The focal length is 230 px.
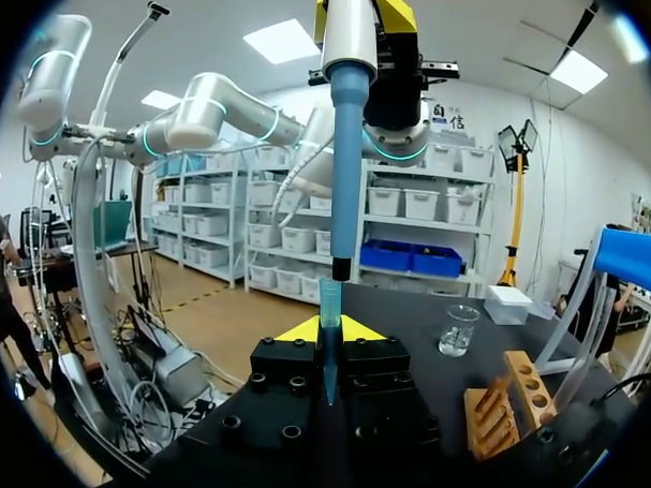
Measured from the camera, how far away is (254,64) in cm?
197.7

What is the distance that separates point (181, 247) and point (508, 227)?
13.641ft

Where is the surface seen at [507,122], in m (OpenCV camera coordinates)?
(2.012, -1.321, 1.614)

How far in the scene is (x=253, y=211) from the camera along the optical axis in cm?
272.8

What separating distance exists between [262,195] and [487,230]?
2.061 meters

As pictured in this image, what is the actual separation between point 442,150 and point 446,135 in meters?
0.594

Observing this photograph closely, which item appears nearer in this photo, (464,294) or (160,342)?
(160,342)

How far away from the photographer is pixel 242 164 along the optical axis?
2.375 m

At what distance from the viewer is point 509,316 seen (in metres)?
0.401

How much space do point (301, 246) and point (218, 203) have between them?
1195 mm

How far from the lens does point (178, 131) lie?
0.371 m

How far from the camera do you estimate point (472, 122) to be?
179.2 cm

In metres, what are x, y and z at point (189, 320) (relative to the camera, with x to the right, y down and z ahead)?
(-1.184, 0.670, 1.633)

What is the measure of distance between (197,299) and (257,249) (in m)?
0.853

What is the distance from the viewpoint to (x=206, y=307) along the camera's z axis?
6.310ft

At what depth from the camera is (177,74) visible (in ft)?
6.084

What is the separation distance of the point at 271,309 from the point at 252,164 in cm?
151.6

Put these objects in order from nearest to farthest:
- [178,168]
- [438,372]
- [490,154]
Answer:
[438,372] < [490,154] < [178,168]

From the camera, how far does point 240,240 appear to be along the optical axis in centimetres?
260.9

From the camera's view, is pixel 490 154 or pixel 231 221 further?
pixel 231 221

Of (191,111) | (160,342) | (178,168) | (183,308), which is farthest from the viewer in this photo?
(178,168)

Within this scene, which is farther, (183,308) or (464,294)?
(464,294)

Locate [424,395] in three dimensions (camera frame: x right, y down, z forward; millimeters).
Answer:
(136, 215, 244)
